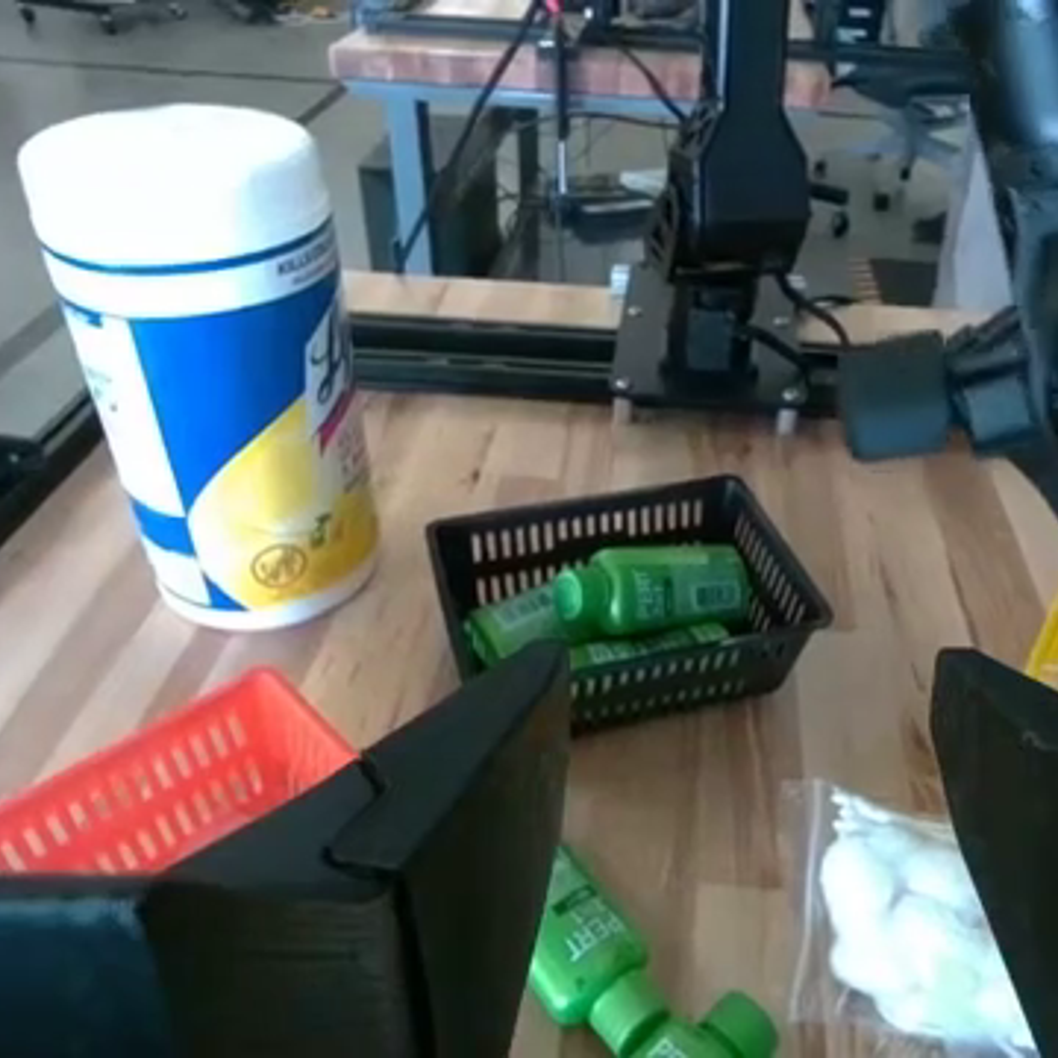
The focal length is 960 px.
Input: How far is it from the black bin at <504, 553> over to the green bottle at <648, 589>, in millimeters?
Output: ~76 millimeters
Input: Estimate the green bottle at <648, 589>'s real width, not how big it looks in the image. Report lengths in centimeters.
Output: Probably around 3.7 centimeters.
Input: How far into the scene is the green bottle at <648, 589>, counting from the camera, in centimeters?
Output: 41.8 centimeters or so.
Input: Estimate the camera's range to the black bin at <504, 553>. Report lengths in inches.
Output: It's 17.7 inches away.
